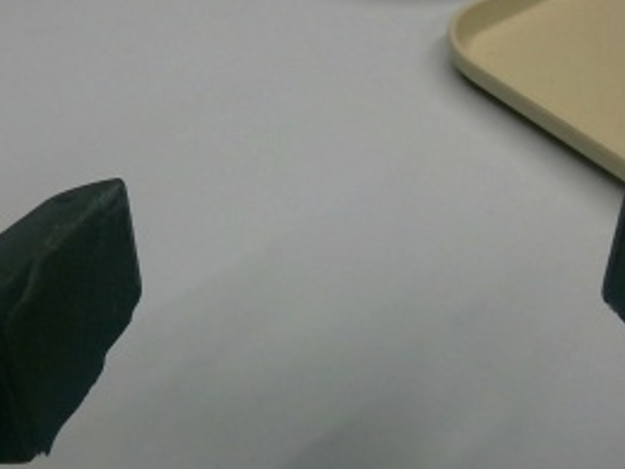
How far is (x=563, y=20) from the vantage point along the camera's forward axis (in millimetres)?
236

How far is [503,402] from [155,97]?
0.17 m

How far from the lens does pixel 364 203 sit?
0.17 metres

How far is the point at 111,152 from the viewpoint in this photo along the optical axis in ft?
0.64

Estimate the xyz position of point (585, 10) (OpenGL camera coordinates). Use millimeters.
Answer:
(130, 107, -240)

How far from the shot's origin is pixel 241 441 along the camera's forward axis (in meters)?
0.13

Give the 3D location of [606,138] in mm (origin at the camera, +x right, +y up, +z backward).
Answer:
(107, 35, -184)

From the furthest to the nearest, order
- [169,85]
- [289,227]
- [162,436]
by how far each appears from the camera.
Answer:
[169,85] → [289,227] → [162,436]

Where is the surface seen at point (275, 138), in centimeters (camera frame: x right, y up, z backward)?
(-1.4, 3.6, -19.7)

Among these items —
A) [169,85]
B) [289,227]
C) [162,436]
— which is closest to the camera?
[162,436]

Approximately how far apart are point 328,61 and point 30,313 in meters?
0.19

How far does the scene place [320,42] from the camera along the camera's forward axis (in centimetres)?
23.8

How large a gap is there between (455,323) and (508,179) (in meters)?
0.06

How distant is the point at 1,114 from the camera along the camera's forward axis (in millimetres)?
215

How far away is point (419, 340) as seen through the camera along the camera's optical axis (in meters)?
0.14

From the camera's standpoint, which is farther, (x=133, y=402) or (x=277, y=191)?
(x=277, y=191)

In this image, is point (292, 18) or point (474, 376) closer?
point (474, 376)

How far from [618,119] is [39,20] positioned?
0.27 meters

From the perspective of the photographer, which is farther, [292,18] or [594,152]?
[292,18]

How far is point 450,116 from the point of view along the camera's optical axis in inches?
7.89

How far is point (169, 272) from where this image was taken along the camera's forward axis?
0.16 metres

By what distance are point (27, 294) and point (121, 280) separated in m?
0.02

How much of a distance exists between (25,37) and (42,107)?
6.3 centimetres
